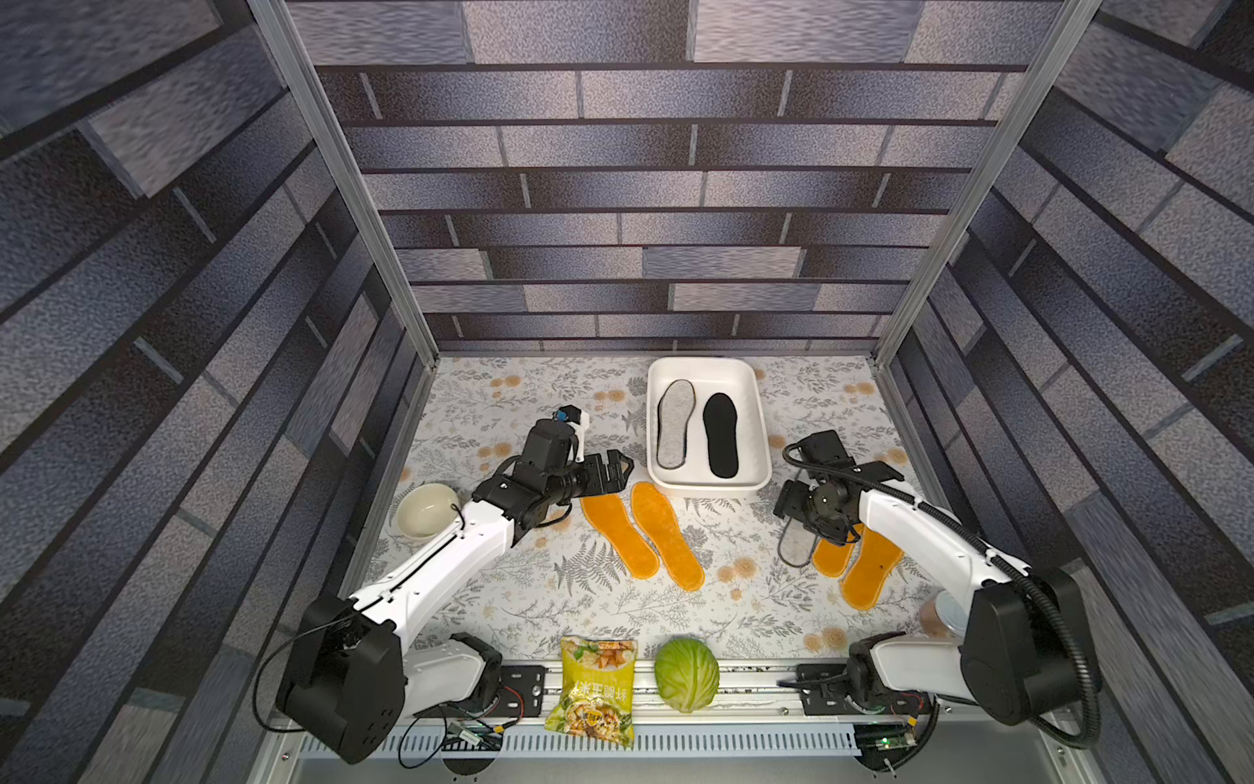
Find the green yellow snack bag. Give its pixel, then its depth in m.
(597, 674), 0.730 m
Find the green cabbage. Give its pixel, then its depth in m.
(686, 674), 0.704 m
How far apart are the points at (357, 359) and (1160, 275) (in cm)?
128.2
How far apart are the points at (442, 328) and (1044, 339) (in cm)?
124.5
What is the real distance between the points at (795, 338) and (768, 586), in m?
0.647
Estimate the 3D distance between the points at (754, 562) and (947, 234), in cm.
77.8
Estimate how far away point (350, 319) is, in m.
0.933
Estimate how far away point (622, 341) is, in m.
1.258
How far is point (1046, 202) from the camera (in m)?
0.775
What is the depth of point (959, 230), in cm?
97.6
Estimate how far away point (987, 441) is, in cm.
90.6
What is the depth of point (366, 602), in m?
0.439
